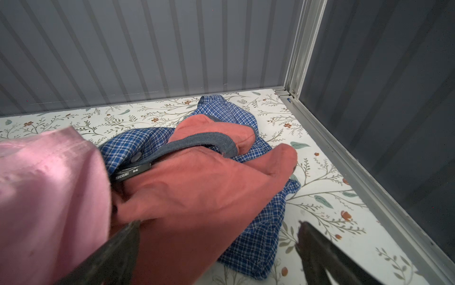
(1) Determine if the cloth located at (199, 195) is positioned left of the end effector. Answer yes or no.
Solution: yes
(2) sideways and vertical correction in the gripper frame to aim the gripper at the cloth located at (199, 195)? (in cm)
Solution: 1.6cm left, 2.1cm down
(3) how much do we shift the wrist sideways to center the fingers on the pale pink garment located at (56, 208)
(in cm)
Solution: 9.2cm left
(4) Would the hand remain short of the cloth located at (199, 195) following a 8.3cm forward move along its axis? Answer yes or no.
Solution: no
